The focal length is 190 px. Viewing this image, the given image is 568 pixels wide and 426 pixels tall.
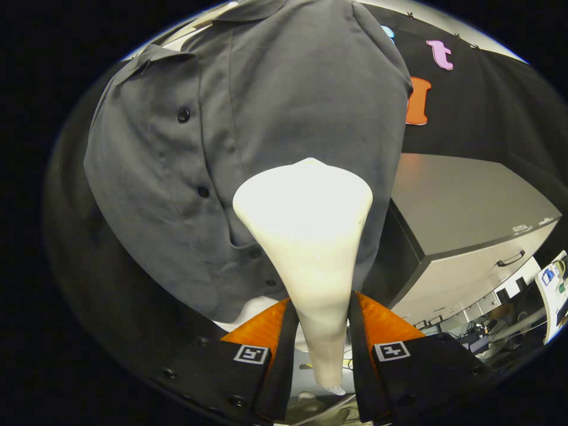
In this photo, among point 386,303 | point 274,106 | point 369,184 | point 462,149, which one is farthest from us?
point 462,149

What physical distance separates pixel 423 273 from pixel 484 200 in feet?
0.736

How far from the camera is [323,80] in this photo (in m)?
0.139

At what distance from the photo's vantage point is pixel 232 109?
0.516 feet

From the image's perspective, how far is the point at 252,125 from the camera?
0.167 metres

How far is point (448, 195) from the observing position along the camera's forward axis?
22.9 cm

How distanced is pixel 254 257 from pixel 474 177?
0.487 meters

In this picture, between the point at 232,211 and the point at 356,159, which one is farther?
the point at 232,211

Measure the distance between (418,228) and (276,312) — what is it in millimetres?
189

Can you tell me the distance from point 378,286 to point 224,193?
0.306 m

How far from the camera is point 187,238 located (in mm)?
234

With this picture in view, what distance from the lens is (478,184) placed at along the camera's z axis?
9.70 inches

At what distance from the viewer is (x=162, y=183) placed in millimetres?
191

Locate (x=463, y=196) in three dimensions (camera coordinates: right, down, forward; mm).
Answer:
(301, -39, 224)

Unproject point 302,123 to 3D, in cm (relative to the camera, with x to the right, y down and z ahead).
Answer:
(1.4, -9.7, 16.5)

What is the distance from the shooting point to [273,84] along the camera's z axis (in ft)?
0.475

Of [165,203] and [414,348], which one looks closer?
[414,348]
